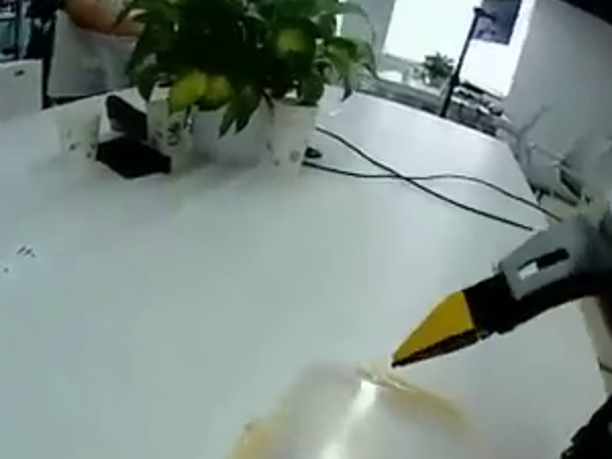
<question>Is the distance from the camera to the spot at pixel column 588, row 176 greater than the distance to the spot at pixel column 343, row 13?
(A) Yes
(B) No</question>
<answer>(A)</answer>
<question>Is the camera more than 0.66 m away from the spot at pixel column 52, row 341?
(A) Yes
(B) No</question>
<answer>(B)</answer>
<question>What distance separates the spot at pixel column 333, row 343 from the camera?
(A) 0.13 m
(B) 0.21 m
(C) 0.33 m</question>
<answer>(C)</answer>
